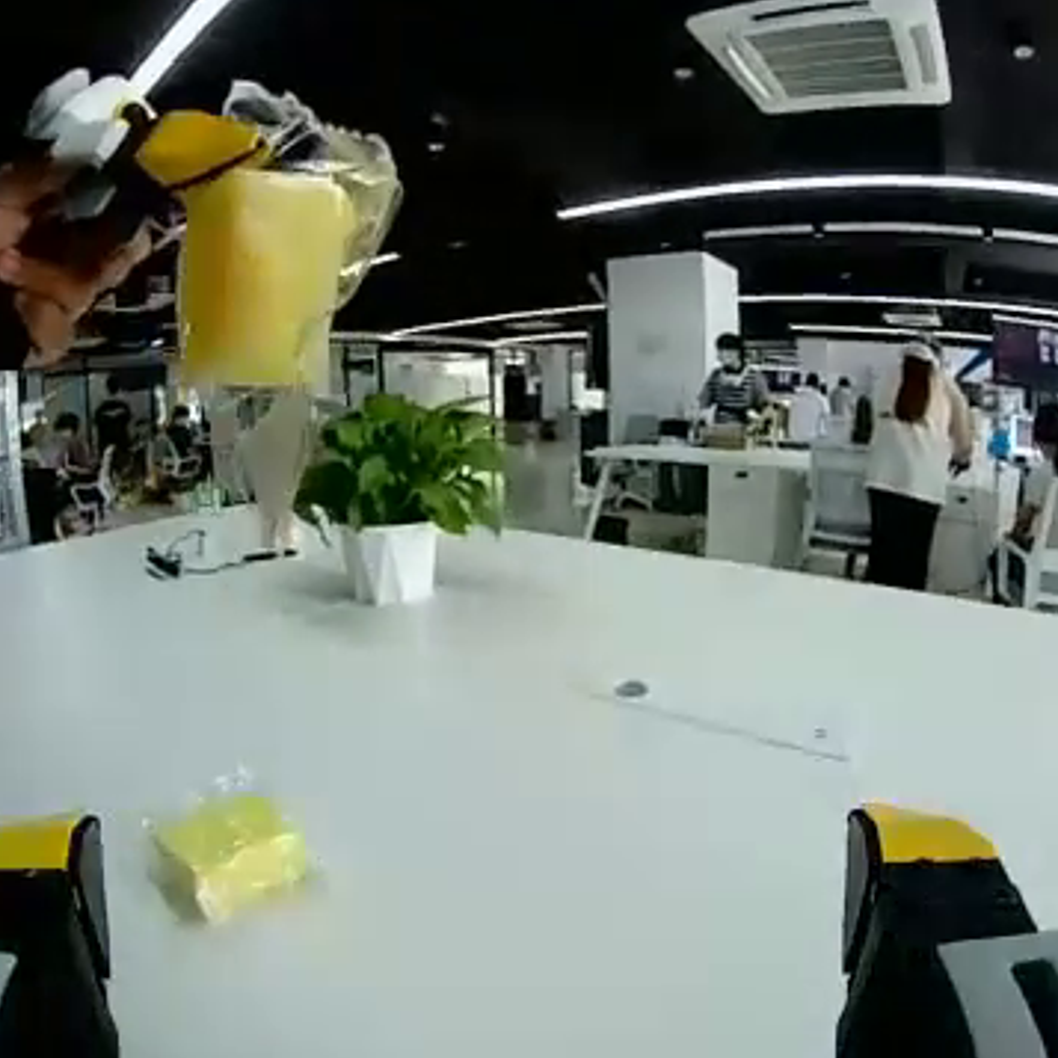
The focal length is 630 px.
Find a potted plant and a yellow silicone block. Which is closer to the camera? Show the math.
Potted plant: at (401, 472), depth ≈ 88.5 cm
Yellow silicone block: at (229, 854), depth ≈ 34.0 cm
Depths: 34.0 < 88.5
Closer: yellow silicone block
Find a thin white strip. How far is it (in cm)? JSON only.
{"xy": [789, 182], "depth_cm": 314.5}
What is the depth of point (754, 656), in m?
0.70
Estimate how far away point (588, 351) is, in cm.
625.2
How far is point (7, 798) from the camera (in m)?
0.41
